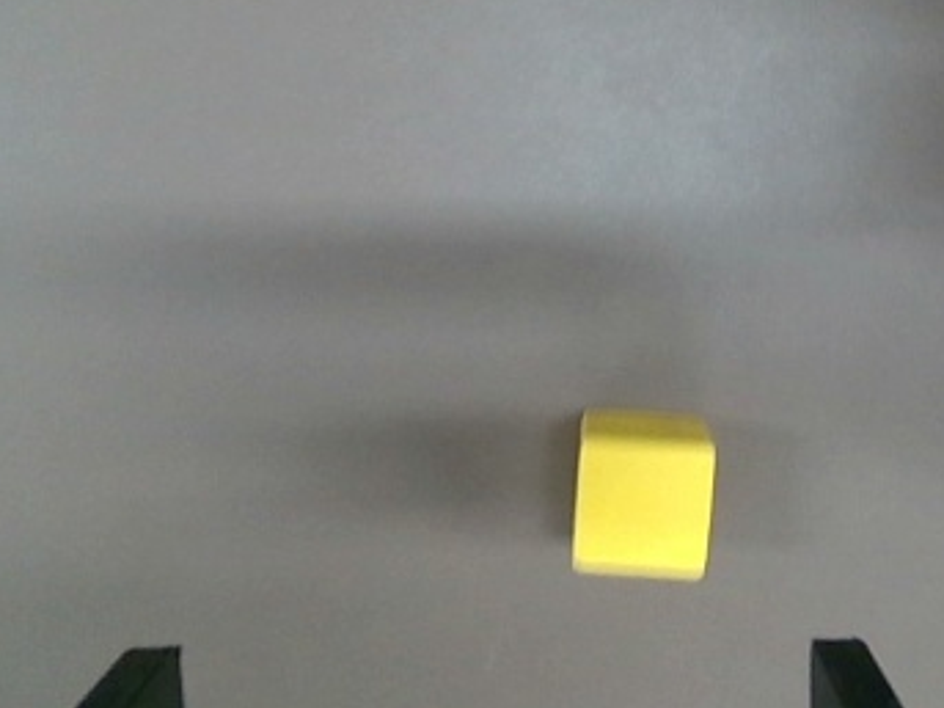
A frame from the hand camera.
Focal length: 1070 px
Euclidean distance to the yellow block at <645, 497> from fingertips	233 millimeters.
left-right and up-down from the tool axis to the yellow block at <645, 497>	Right 41 millimeters, down 48 millimeters.
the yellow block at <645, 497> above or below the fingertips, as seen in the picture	Above.
